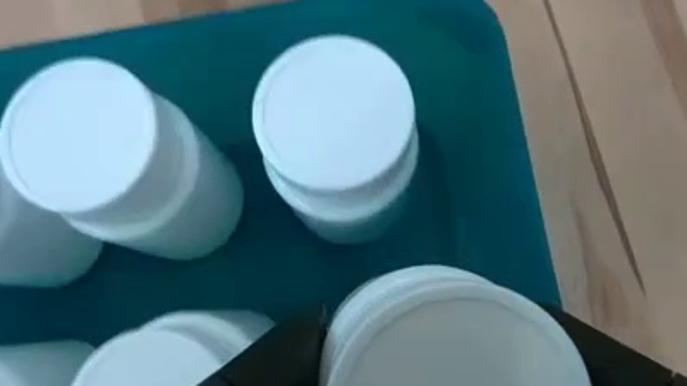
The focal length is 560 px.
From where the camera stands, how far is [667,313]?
0.590 ft

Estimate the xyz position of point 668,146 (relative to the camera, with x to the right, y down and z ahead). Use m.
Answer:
(0.115, -0.017, 0.191)

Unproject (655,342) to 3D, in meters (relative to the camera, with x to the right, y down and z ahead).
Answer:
(0.106, 0.051, 0.178)

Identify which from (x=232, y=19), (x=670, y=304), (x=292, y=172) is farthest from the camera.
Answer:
(x=670, y=304)

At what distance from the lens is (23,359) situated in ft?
0.489

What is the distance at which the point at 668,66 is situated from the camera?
196 mm

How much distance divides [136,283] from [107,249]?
1.6 cm

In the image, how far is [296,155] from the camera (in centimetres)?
12.6

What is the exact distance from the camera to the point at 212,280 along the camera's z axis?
0.639 ft

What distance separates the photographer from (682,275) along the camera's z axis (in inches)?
7.15

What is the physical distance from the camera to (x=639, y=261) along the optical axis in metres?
0.184

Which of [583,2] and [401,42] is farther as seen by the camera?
[583,2]

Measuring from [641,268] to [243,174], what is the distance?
14.1cm

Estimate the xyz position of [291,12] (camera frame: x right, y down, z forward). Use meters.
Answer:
(-0.013, -0.046, 0.146)

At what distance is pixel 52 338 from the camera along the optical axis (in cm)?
19.6

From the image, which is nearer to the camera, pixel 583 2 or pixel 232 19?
pixel 232 19

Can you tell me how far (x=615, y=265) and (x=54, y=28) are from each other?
22.6 cm

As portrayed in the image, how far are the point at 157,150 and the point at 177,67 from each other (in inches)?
1.40

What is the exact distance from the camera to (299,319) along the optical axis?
95mm

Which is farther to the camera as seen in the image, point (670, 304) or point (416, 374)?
point (670, 304)

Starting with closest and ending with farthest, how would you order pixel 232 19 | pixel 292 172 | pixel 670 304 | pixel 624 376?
pixel 624 376 < pixel 292 172 < pixel 232 19 < pixel 670 304

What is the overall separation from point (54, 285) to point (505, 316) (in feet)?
0.555

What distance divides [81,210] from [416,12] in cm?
9.4
